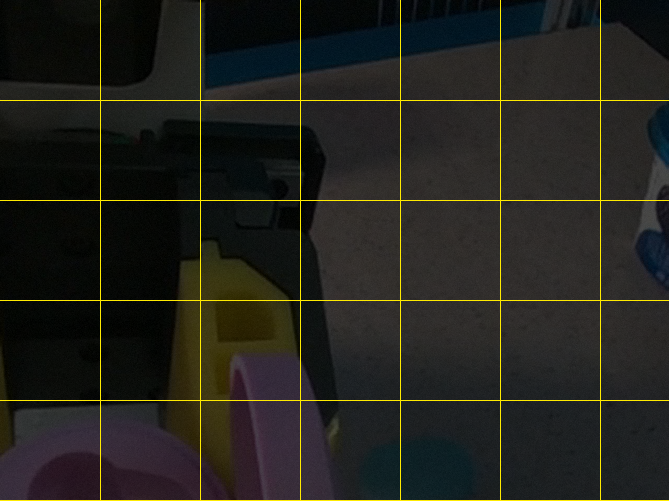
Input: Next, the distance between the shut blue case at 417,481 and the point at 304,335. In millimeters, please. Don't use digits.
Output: two hundred seventy-nine millimetres
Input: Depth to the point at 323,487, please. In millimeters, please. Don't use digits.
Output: eighty-seven millimetres
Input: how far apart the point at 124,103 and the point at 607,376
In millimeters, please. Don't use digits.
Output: three hundred ninety-seven millimetres
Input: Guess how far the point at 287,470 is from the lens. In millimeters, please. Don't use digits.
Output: eighty-eight millimetres
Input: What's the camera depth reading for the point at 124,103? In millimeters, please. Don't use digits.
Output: one hundred sixty-nine millimetres
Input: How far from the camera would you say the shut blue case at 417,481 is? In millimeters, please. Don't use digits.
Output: four hundred one millimetres
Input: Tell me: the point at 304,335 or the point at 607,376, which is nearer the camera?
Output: the point at 304,335
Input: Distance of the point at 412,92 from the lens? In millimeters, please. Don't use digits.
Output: seven hundred twenty-seven millimetres
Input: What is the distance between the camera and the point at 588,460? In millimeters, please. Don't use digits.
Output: four hundred forty-four millimetres
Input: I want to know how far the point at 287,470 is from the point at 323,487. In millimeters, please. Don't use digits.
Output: four millimetres
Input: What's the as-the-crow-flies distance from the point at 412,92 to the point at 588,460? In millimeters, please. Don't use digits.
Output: three hundred eighty-five millimetres
